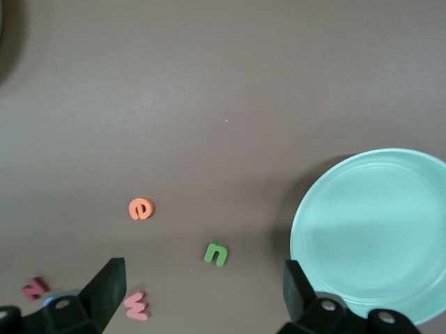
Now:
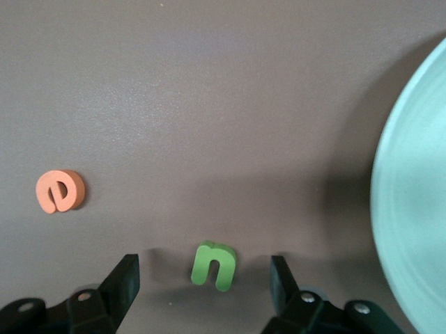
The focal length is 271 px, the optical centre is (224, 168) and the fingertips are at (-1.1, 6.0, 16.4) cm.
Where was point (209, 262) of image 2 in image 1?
[214, 252]
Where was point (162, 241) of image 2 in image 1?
[191, 238]
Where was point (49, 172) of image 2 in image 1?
[137, 199]
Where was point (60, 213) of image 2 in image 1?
[141, 220]
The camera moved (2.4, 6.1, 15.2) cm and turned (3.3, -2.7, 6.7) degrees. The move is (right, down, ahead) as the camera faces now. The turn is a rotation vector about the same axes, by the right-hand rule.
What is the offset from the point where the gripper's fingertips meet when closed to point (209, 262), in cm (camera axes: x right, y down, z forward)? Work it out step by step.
Same point in image 1: (214, 252)
Lens distortion: small
With the camera's turn undone = (214, 252) rotated by (-3.3, 2.7, -6.7) degrees = (238, 269)
Disparity in x = 238 − 209 = 29 px
Pixels from centre = 238 − 224 = 14 px
Depth = (focal length × move right − pixels from centre × move ahead) ÷ disparity = (271 × 2.4 − 14 × 15.2) ÷ 29 = (650.4 − 212.8) ÷ 29 = 437.6 ÷ 29 = 15.1 cm
Right of the camera = (x − centre x) × depth ÷ focal length = (209 − 224) × 15.1 ÷ 271 = -0.8 cm
Down from the camera = (y − centre y) × depth ÷ focal length = (262 − 168) × 15.1 ÷ 271 = 5.2 cm
Offset = (right, down, depth) − fingertips = (-0.8, 5.2, 15.1) − (-1.1, 6.0, 16.4) = (0.3, -0.8, -1.3) cm
Between the fingers? yes
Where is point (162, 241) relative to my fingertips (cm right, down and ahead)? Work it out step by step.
Same point in image 1: (191, 238)
Lens distortion: small
With the camera's turn undone = (191, 238) rotated by (-3.3, 2.7, -6.7) degrees = (213, 257)
Disparity in x = 213 − 162 = 51 px
Pixels from centre = 213 − 224 = -11 px
Depth = (focal length × move right − pixels from centre × move ahead) ÷ disparity = (271 × 2.4 − (-11) × 15.2) ÷ 51 = (650.4 − (-167.2)) ÷ 51 = 817.6 ÷ 51 = 16.0 cm
Right of the camera = (x − centre x) × depth ÷ focal length = (162 − 224) × 16.0 ÷ 271 = -3.7 cm
Down from the camera = (y − centre y) × depth ÷ focal length = (241 − 168) × 16.0 ÷ 271 = 4.3 cm
Offset = (right, down, depth) − fingertips = (-3.7, 4.3, 16.0) − (-1.1, 6.0, 16.4) = (-2.6, -1.7, -0.4) cm
Between the fingers? maybe
